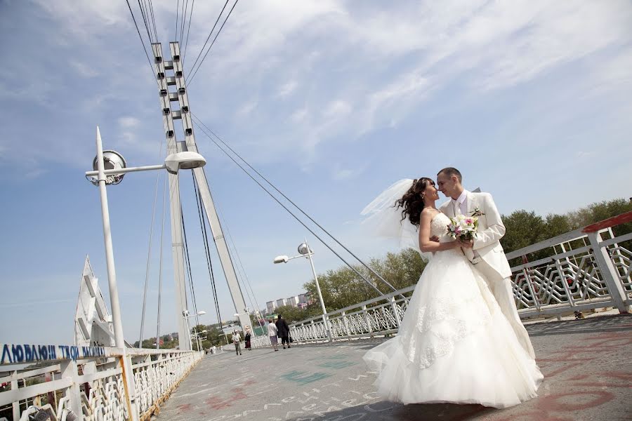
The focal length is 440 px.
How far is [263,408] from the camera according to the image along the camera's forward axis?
529cm

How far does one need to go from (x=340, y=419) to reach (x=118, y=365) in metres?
2.74

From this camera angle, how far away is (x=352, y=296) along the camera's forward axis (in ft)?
221

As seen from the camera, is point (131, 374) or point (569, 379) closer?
point (569, 379)

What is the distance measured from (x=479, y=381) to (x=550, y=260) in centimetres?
415

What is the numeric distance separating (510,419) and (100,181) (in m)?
8.22

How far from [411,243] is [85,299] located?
972 centimetres

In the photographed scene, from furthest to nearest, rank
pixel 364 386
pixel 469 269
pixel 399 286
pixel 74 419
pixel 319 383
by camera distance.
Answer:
pixel 399 286 > pixel 319 383 > pixel 364 386 > pixel 469 269 > pixel 74 419

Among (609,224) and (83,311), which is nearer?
(609,224)

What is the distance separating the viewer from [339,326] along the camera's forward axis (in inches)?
634

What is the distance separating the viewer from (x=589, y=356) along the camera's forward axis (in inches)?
151

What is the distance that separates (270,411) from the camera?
16.4 ft

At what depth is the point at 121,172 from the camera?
916 centimetres

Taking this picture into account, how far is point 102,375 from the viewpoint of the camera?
396 centimetres

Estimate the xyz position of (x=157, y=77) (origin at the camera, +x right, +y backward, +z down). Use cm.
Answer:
(-821, -2258, -690)

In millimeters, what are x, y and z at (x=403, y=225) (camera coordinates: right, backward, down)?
(941, -4688, 163)

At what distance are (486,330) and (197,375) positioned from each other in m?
13.5

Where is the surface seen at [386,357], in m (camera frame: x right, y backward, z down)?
(0.60, -3.73, 1.26)

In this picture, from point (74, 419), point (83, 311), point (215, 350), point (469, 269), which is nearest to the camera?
point (74, 419)

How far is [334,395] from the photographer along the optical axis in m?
4.89

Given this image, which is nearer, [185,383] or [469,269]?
[469,269]

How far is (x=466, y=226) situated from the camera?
3.60 m

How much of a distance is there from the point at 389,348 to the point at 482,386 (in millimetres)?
1032
